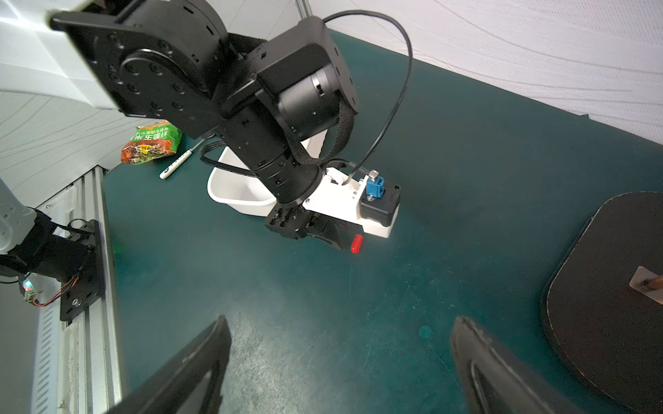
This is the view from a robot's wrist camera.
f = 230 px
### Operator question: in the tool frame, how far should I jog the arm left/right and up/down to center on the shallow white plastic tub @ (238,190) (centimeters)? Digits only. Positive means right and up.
-19.2, -9.3

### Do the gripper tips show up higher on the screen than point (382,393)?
yes

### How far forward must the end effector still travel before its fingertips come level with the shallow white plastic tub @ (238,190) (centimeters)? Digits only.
34.6

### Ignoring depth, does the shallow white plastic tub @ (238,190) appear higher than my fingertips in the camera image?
yes

